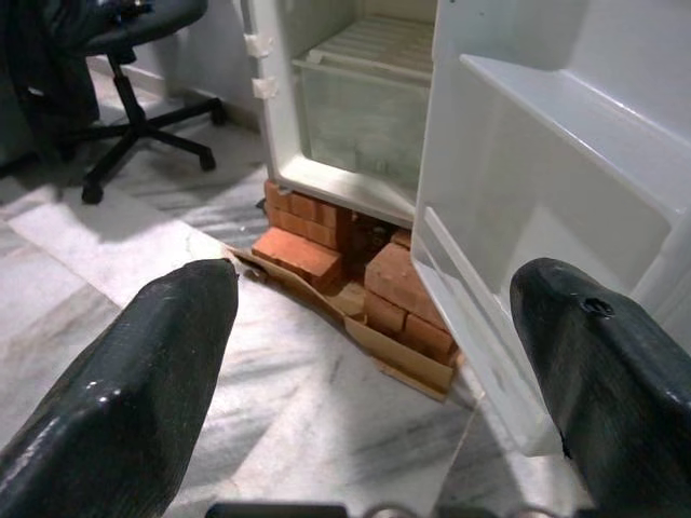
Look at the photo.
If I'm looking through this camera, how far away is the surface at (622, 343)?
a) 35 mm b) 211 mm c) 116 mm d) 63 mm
d
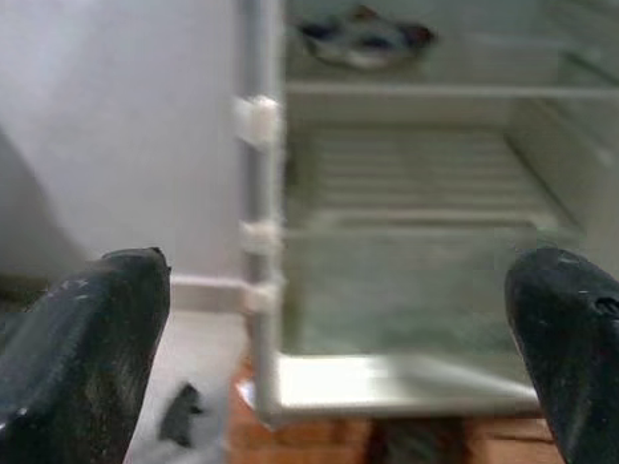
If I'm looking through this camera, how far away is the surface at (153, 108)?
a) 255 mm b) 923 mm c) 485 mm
b
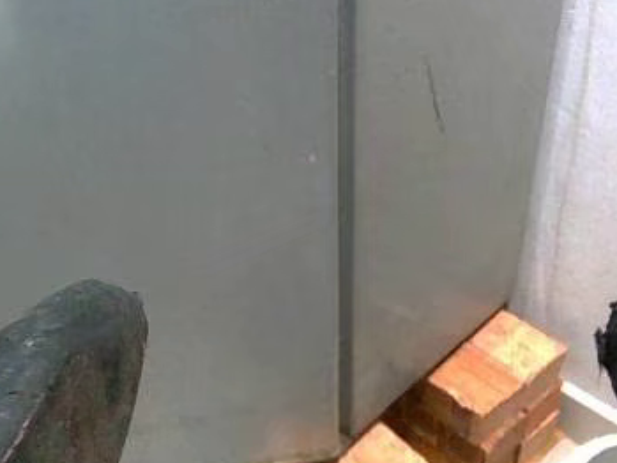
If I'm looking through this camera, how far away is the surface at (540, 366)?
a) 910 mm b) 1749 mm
a
